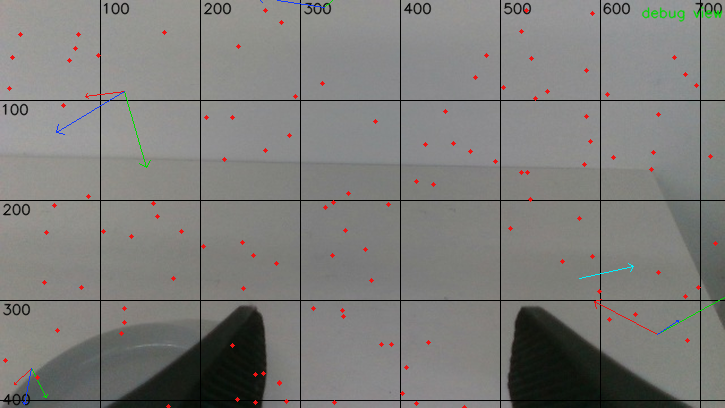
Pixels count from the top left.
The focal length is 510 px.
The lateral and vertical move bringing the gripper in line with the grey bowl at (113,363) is 9 inches left and 8 inches down.
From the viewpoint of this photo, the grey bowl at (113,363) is 17 inches away.
